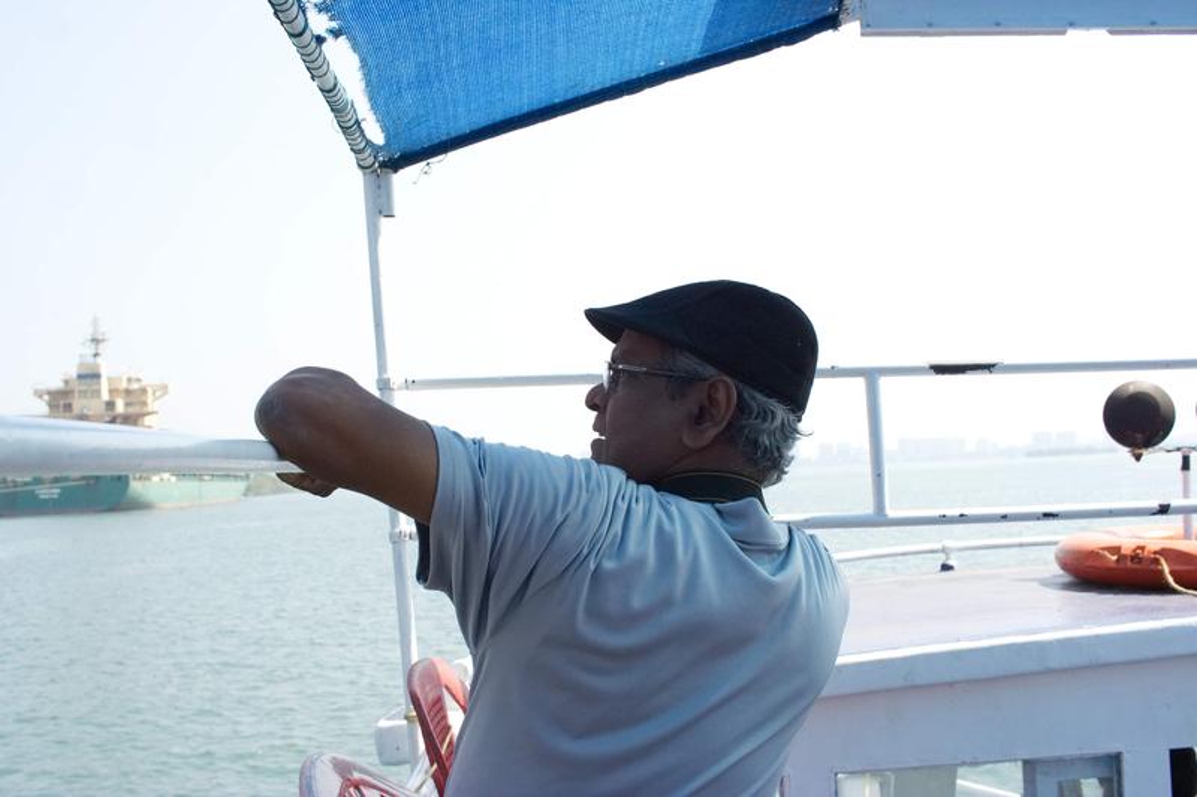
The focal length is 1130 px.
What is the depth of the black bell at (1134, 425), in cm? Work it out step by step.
Edges: (1113, 389), (1165, 441)
Real span ≈ 24.4 cm
Apparent span = √((1165 − 1113)² + (441 − 389)²) = 74 px
Distance = focal length × real span / apparent span = 1130 × 24.4 / 74 = 372.6 cm
